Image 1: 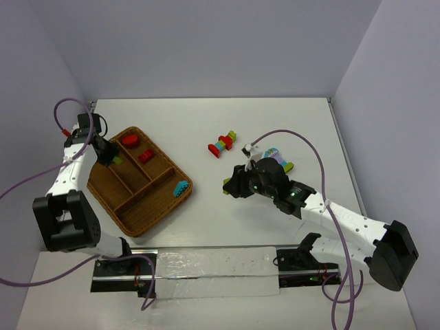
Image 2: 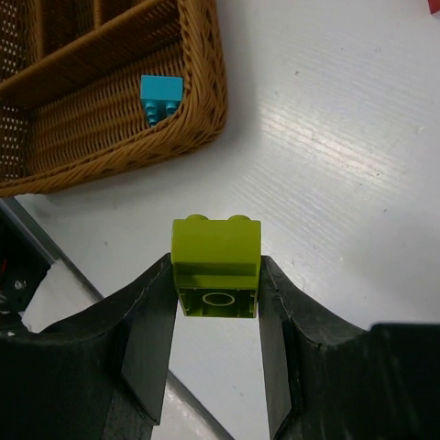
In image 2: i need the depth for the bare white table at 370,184 Approx. 26.3 cm
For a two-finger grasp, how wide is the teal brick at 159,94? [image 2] Approx. 3.0 cm
